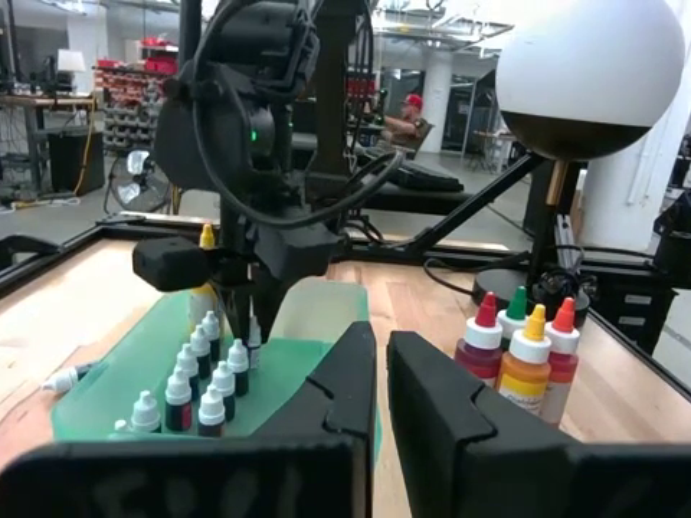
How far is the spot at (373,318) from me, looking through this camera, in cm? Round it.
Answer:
About 70cm.
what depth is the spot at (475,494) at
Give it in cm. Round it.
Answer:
About 5cm.
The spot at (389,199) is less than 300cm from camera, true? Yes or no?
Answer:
Yes.
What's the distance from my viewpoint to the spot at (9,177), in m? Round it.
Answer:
About 3.64m.
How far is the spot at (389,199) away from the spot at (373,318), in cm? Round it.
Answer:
About 117cm.
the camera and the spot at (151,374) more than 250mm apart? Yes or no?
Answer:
Yes.
